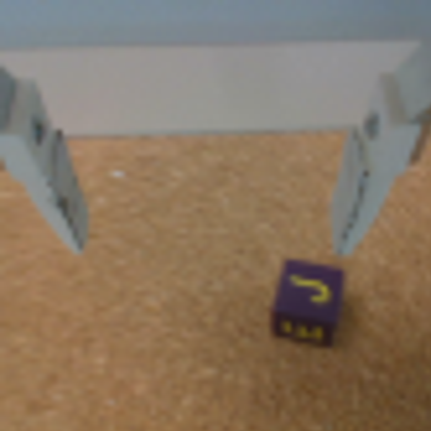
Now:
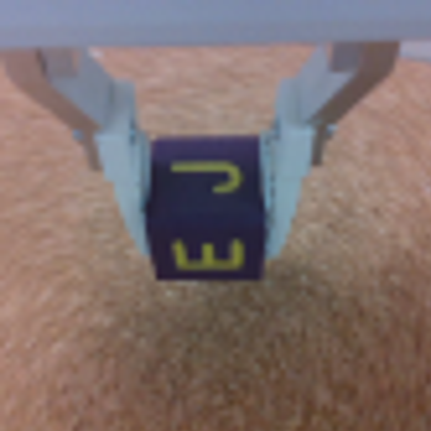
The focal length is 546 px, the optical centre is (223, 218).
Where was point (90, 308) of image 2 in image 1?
[199, 367]
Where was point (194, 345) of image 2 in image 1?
[278, 370]
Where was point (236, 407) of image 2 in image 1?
[319, 401]
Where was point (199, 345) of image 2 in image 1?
[281, 369]
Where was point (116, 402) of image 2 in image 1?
[244, 422]
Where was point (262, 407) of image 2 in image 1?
[335, 396]
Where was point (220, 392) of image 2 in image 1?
[306, 395]
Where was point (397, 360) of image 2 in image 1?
[403, 342]
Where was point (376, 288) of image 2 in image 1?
[376, 299]
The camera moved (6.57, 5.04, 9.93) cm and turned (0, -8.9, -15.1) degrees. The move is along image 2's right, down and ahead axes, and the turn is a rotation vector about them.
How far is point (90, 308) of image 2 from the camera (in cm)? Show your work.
In image 1: (199, 367)
Lens distortion: small
Corrected for the turn = (199, 367) rotated by (0, 8.9, 15.1) degrees = (245, 367)
Shift in x = 245 - 90 = 155 px
Pixels from centre = 245 - 223 = 22 px
Depth = (focal length × move right - pixels from centre × move ahead) / shift = (546 × 6.57 - 22 × 9.93) / 155 = (3587.22 - 218.46) / 155 = 3368.76 / 155 = 21.7 cm
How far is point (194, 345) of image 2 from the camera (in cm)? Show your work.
In image 1: (278, 370)
Lens distortion: small
Corrected for the turn = (278, 370) rotated by (0, 8.9, 15.1) degrees = (322, 394)
Shift in x = 322 - 194 = 128 px
Pixels from centre = 322 - 223 = 99 px
Depth = (focal length × move right - pixels from centre × move ahead) / shift = (546 × 6.57 - 99 × 9.93) / 128 = (3587.22 - 983.07) / 128 = 2604.15 / 128 = 20.3 cm
